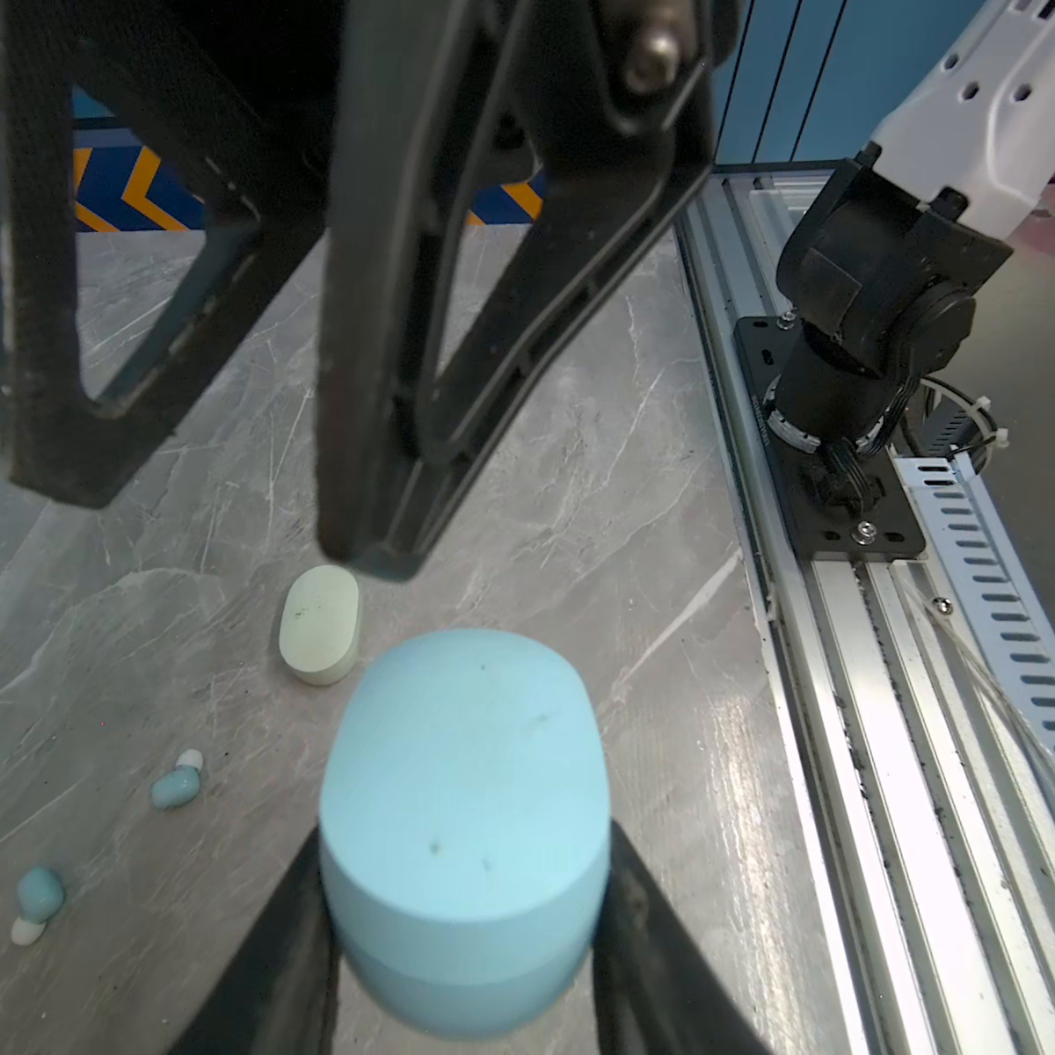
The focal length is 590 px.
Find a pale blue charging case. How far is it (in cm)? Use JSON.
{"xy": [466, 775], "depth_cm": 8.1}
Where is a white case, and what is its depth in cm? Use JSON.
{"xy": [321, 626], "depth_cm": 31.0}
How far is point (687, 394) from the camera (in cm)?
42.3
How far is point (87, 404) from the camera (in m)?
0.09
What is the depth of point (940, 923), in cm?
24.8
